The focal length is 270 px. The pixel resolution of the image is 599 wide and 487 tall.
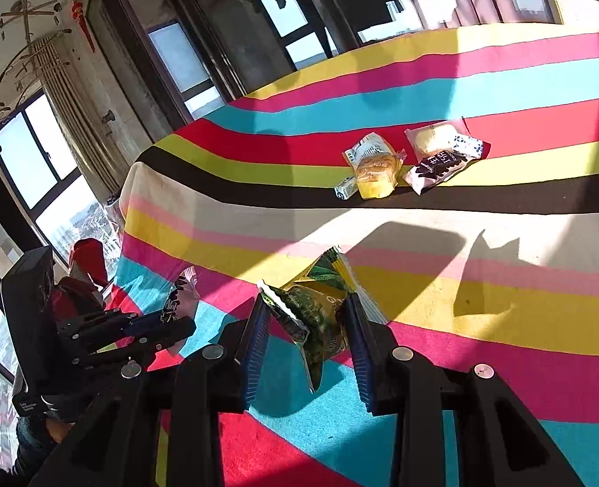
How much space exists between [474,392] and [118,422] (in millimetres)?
96

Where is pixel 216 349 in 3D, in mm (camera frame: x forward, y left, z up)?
(80, 27, -34)

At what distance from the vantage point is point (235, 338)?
90 millimetres

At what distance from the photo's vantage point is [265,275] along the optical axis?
0.288m

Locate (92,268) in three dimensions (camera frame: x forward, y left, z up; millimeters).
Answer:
(1060, 1023, -135)

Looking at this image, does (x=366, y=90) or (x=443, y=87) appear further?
(x=366, y=90)

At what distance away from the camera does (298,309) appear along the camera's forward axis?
0.364 feet

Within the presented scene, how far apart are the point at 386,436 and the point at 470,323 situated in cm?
8.9

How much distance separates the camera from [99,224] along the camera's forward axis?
2236 mm

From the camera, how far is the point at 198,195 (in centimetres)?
47.0

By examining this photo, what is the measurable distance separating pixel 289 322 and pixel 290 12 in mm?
2724

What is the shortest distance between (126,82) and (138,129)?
1.301 feet

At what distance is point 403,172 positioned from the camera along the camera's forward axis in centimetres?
31.5

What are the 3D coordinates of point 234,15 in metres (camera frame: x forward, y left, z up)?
(1.792, 0.620, 2.055)

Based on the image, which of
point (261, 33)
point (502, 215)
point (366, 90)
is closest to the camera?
point (502, 215)

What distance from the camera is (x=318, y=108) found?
1.421ft

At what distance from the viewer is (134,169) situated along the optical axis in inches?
16.83

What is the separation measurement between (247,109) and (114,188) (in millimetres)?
2265

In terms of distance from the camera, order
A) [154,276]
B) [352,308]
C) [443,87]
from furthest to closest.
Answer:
1. [154,276]
2. [443,87]
3. [352,308]

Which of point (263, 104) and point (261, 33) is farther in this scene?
point (261, 33)

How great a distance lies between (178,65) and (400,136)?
310.5 cm

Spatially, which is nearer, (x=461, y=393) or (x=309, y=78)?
(x=461, y=393)

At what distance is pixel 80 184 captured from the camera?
2017 mm
